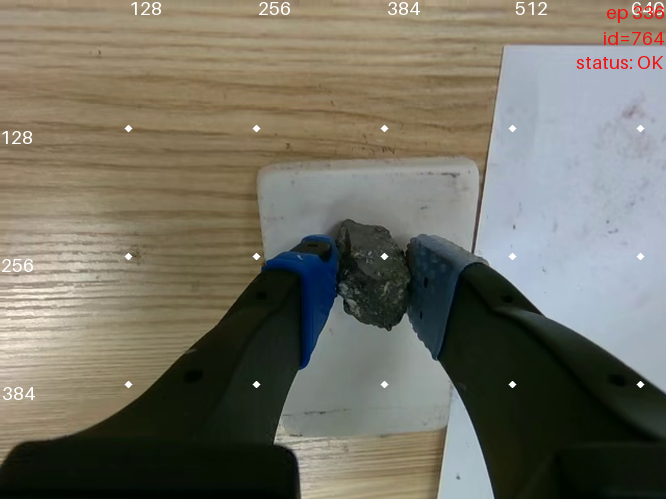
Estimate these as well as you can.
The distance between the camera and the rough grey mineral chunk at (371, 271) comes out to 5 inches.
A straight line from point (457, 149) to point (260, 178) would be 2 inches long.
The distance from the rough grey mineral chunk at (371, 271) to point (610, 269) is 3 inches.
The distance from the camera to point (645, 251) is 6 inches.
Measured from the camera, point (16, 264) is 5 inches away.
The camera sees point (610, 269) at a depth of 6 inches.
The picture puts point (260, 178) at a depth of 4 inches.
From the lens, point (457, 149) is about 5 inches away.
